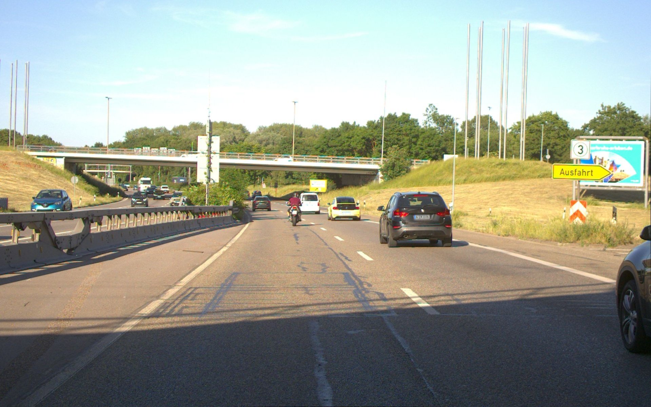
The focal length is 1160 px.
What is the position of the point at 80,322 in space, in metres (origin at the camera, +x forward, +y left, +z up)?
(12.95, 2.71, -1.37)

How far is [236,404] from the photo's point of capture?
826cm

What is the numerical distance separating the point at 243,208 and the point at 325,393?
55.5 meters

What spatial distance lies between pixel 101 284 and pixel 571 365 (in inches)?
367

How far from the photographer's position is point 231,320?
13.6 metres

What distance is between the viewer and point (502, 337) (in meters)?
12.2

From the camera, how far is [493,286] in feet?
62.1

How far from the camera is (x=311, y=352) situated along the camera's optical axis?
1102cm

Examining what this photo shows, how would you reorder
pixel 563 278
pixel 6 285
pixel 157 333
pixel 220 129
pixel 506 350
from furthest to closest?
1. pixel 220 129
2. pixel 563 278
3. pixel 6 285
4. pixel 157 333
5. pixel 506 350

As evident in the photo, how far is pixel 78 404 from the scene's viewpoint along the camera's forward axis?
8.30 meters

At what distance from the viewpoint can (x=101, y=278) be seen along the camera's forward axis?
18.4m

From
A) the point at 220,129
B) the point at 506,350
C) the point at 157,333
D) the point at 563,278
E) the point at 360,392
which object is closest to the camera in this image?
the point at 360,392

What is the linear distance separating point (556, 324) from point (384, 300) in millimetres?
3417

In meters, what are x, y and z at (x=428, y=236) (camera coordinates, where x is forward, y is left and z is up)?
(30.67, -2.77, -0.96)

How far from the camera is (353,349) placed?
11.1 m

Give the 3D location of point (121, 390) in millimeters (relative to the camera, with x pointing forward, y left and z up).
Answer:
(8944, 1551, -1458)

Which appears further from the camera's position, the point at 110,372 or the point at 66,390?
the point at 110,372

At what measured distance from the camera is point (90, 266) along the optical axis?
2094cm

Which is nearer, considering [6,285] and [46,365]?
[46,365]

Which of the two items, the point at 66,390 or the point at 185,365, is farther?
the point at 185,365

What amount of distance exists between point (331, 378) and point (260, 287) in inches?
359

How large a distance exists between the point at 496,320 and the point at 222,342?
151 inches

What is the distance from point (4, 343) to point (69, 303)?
12.0 ft
